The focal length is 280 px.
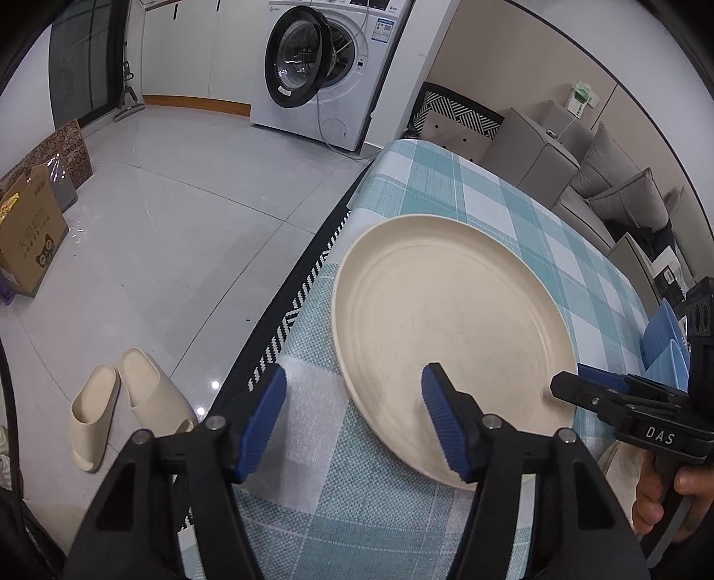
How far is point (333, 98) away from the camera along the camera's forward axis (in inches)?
38.61

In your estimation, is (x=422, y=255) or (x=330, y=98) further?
(x=330, y=98)

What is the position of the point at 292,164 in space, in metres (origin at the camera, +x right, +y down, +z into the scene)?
(-0.268, -0.560, 1.042)

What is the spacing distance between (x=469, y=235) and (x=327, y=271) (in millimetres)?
123

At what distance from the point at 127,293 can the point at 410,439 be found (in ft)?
2.548

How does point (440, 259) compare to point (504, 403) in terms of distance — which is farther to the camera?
point (440, 259)

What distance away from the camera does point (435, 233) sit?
0.206 m

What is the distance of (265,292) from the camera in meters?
0.679

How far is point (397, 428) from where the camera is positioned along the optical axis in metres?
0.127

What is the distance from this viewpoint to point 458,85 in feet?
3.810

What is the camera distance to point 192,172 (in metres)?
0.873

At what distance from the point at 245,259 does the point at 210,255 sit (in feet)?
0.350

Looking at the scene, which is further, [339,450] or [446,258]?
[446,258]

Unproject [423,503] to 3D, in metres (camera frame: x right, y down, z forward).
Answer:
(0.036, 0.109, 0.111)

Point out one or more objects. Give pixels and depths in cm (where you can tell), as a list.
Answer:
- box [31,236]
- washer [330,67]: 70.8 cm
- plate [451,325]: 17.4 cm

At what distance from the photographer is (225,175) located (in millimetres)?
905

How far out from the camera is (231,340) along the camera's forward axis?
58.5 centimetres

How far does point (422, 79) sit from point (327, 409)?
58.68 inches
